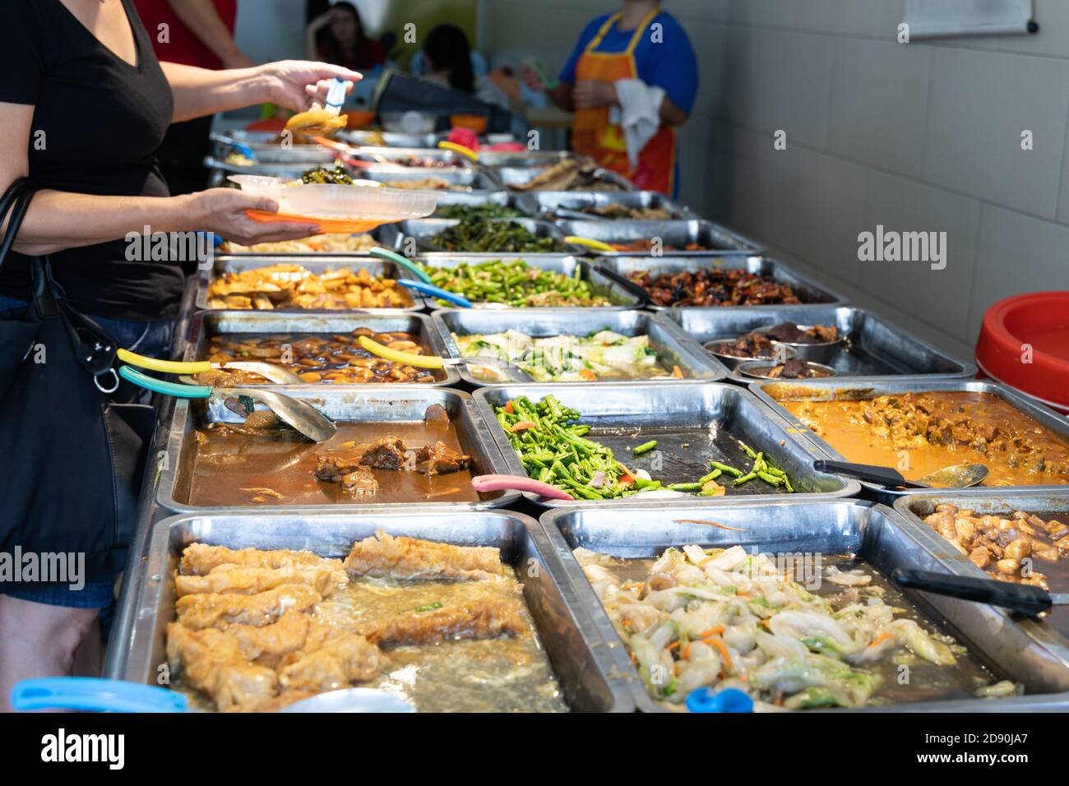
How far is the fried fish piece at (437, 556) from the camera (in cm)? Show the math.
Endpoints: (345, 559), (511, 572)
Physical size: about 28.3 cm
Size in pixels = sqrt((511 - 345)^2 + (572 - 559)^2) = 167 px
Focal length: about 1080 px
Depth = focal length * physical size / size in pixels = 1080 * 28.3 / 167 = 183.0 cm
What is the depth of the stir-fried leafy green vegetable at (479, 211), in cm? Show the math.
Endpoints: (435, 214), (519, 211)
Physical size: about 35.6 cm
Size in pixels = sqrt((519 - 435)^2 + (214 - 211)^2) = 84 px
Depth = focal length * physical size / size in pixels = 1080 * 35.6 / 84 = 457.7 cm
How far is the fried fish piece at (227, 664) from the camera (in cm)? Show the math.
Endpoints: (168, 623), (274, 708)
Physical size: about 18.8 cm
Size in pixels = sqrt((274 - 168)^2 + (708 - 623)^2) = 136 px
Depth = focal length * physical size / size in pixels = 1080 * 18.8 / 136 = 149.3 cm
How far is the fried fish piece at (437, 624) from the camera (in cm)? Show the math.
Endpoints: (365, 635), (523, 619)
Physical size: about 24.9 cm
Size in pixels = sqrt((523 - 365)^2 + (635 - 619)^2) = 159 px
Depth = focal length * physical size / size in pixels = 1080 * 24.9 / 159 = 169.1 cm
